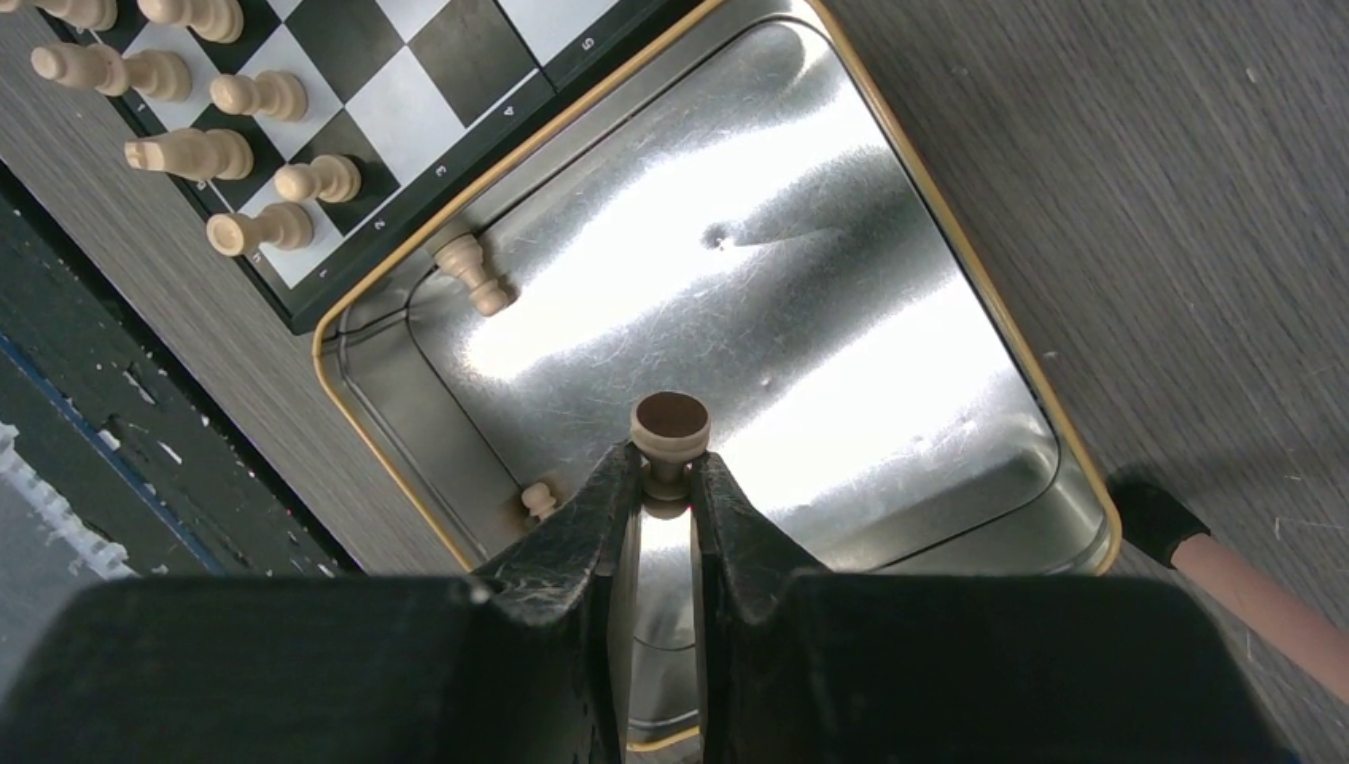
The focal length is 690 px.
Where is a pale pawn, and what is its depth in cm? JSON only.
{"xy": [283, 226], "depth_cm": 23.8}
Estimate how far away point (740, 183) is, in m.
0.224
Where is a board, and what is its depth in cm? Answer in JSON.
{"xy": [438, 78], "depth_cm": 22.1}
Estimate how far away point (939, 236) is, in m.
0.217
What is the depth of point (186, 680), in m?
0.031
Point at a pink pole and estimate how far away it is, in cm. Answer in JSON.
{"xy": [1281, 619], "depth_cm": 18.0}
